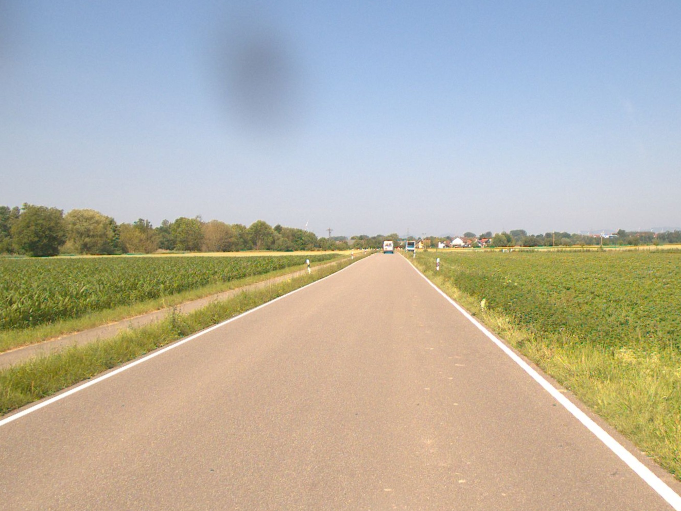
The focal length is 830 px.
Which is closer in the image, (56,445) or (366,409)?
(56,445)

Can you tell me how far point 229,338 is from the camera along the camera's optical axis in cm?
1551

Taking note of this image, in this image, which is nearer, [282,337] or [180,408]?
[180,408]

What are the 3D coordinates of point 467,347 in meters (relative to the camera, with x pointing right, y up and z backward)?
(1.96, -1.37, -12.82)

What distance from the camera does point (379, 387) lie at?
9.16 metres

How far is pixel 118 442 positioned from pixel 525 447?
11.0ft

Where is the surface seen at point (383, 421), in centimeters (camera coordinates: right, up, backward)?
(38, -140, -736)

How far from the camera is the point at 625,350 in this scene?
9691 millimetres

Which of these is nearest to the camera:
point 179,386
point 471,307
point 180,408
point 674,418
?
point 674,418

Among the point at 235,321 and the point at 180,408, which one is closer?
the point at 180,408

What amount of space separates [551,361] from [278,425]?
4.83 meters

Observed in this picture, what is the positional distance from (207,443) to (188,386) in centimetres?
334

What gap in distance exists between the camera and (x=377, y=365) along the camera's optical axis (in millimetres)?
10938

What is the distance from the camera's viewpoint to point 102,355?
39.7ft

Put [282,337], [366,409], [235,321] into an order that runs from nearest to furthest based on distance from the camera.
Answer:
[366,409] < [282,337] < [235,321]

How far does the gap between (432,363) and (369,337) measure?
3572 millimetres

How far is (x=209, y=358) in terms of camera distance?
1255 centimetres

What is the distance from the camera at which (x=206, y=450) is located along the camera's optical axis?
21.8ft

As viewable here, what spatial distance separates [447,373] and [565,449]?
395cm

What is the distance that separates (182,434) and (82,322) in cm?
1610

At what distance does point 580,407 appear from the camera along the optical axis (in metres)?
7.86

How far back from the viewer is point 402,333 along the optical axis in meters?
14.9

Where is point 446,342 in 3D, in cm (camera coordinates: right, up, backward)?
(173, -135, -1350)
